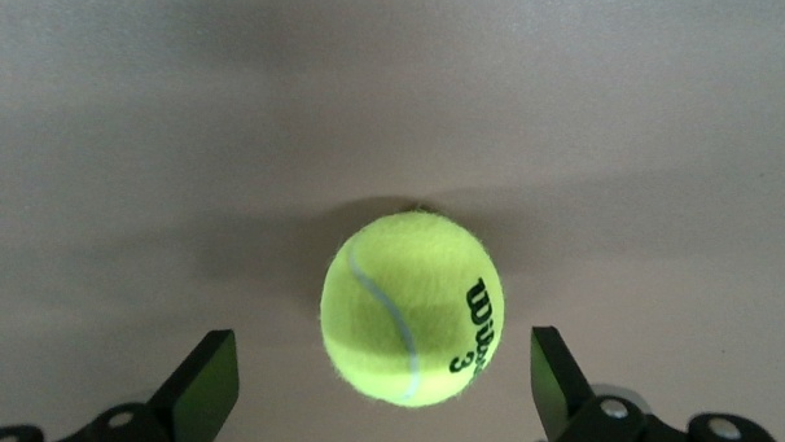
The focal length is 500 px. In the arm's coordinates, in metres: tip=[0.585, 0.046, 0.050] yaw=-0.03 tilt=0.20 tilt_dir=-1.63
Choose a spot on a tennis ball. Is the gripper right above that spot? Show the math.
Tennis ball: pixel (412, 296)
Where the gripper would land: (384, 338)
Offset right in the picture: about 0.009 m
Offset up in the picture: about 0.017 m
Picture right, in the arm's axes = (cos(yaw), sin(yaw)) = (cos(-0.03), sin(-0.03)) = (1.000, -0.030)
Picture up, in the arm's axes = (-sin(yaw), cos(yaw)) = (0.030, 1.000)
Move = offset right * picture right + offset up * picture up = 0.009 * (1.000, -0.030) + 0.017 * (0.030, 1.000) = (0.010, 0.017) m
Goal = tip + move = (0.585, 0.046) + (0.010, 0.017) = (0.595, 0.063) m
Length of the move = sqrt(0.010^2 + 0.017^2) = 0.01972 m
Lined up (within 0.02 m)? 0.01972 < 0.02, so yes
